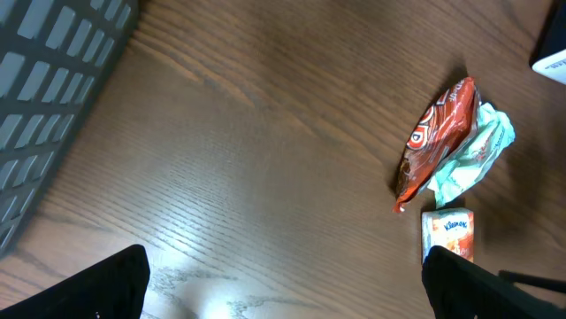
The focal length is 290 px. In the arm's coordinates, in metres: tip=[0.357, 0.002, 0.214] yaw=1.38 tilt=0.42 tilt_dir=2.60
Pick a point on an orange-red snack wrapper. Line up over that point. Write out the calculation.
Orange-red snack wrapper: pixel (447, 124)
Where the gripper would land: (253, 177)
Offset right in the image ≈ 0.207 m
Offset up in the image ≈ 0.060 m
Image right, in the arm's axes = (cos(yaw), sin(yaw)) = (cos(1.38), sin(1.38)) = (0.190, 0.982)
Image up, in the arm's axes = (-sin(yaw), cos(yaw)) = (-0.982, 0.190)
Move = offset right * image right + offset up * image up = 0.207 * (0.190, 0.982) + 0.060 * (-0.982, 0.190) = (-0.020, 0.215) m
Goal = tip + move = (0.357, 0.002) + (-0.020, 0.215) = (0.337, 0.217) m
Distance to move = sqrt((-0.020)^2 + 0.215^2) = 0.216 m
Lined up before moving (within 0.02 m)? 0.216 >= 0.02, so no
